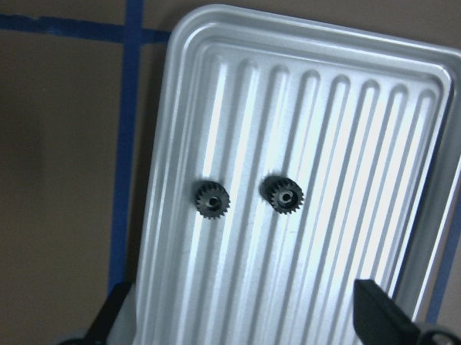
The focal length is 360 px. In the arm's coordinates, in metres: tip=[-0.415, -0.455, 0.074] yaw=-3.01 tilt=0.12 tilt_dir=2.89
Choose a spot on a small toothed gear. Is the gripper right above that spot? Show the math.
Small toothed gear: at (211, 194)
Spot straight below the gripper: (220, 228)
Offset right in the picture ~ -0.007 m
Offset up in the picture ~ 0.027 m
Picture right, in the arm's axes = (cos(yaw), sin(yaw)) = (cos(-3.01), sin(-3.01)) = (-0.991, -0.131)
Picture up, in the arm's axes = (-sin(yaw), cos(yaw)) = (0.131, -0.991)
Move = offset right * picture right + offset up * picture up = -0.007 * (-0.991, -0.131) + 0.027 * (0.131, -0.991) = (0.010, -0.026) m
New position = tip + move = (-0.415, -0.455) + (0.010, -0.026) = (-0.405, -0.481) m
Distance to move = sqrt(0.010**2 + (-0.026)**2) = 0.028 m
Lined up (within 0.02 m)? 0.028 >= 0.02, so no
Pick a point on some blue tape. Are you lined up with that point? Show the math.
Blue tape: at (444, 262)
Spot straight below the gripper: (220, 228)
Offset right in the picture ~ 0.166 m
Offset up in the picture ~ -0.037 m
Picture right, in the arm's axes = (cos(yaw), sin(yaw)) = (cos(-3.01), sin(-3.01)) = (-0.991, -0.131)
Picture up, in the arm's axes = (-sin(yaw), cos(yaw)) = (0.131, -0.991)
Move = offset right * picture right + offset up * picture up = 0.166 * (-0.991, -0.131) + (-0.037) * (0.131, -0.991) = (-0.169, 0.015) m
New position = tip + move = (-0.415, -0.455) + (-0.169, 0.015) = (-0.584, -0.440) m
Distance to move = sqrt((-0.169)**2 + 0.015**2) = 0.170 m
Lined up (within 0.02 m)? 0.170 >= 0.02, so no
